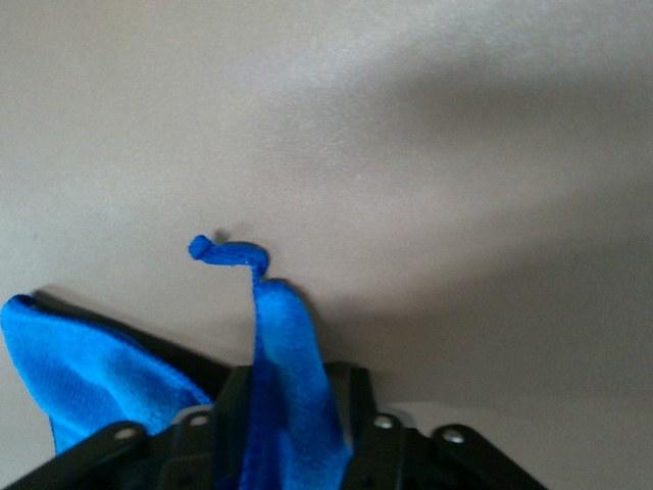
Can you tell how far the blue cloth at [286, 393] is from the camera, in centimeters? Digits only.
14.0
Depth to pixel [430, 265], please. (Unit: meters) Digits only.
0.135
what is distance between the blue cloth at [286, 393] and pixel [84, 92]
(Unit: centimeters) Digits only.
14.2
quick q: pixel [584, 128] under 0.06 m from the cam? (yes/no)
No
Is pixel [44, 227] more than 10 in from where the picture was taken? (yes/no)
No
